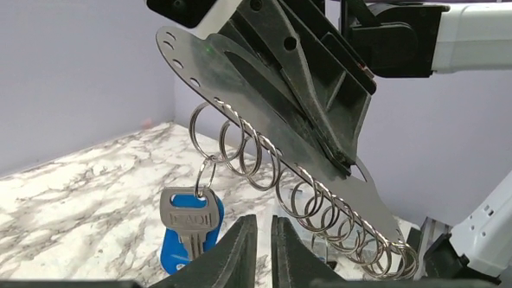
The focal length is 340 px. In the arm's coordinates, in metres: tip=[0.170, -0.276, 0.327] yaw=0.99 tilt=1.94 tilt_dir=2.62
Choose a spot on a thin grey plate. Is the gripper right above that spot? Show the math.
Thin grey plate: pixel (199, 60)
Where the gripper would land: (264, 225)
Error right in the image ≈ -0.036 m
Error up in the image ≈ 0.016 m
Image right, in the arm's axes = (cos(yaw), sin(yaw)) = (cos(0.99), sin(0.99)) = (0.549, 0.836)
Image up, in the arm's axes = (-sin(yaw), cos(yaw)) = (-0.836, 0.549)
Move = error right * image right + error up * image up = -0.036 * (0.549, 0.836) + 0.016 * (-0.836, 0.549) = (-0.033, -0.021) m
Goal = tip + move = (0.170, -0.276) + (-0.033, -0.021) = (0.137, -0.297) m
Length of the move = sqrt((-0.033)^2 + (-0.021)^2) = 0.039 m
Lined up (within 0.02 m)? 0.039 >= 0.02, so no
